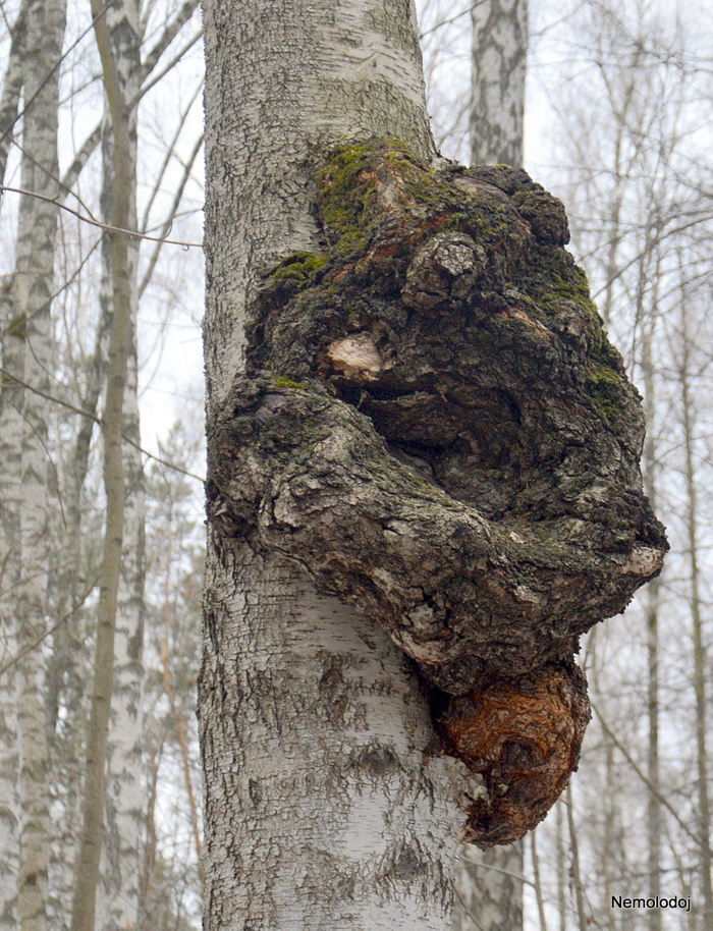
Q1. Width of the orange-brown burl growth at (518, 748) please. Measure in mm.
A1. 149 mm

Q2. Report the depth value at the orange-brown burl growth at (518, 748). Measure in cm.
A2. 134.3 cm

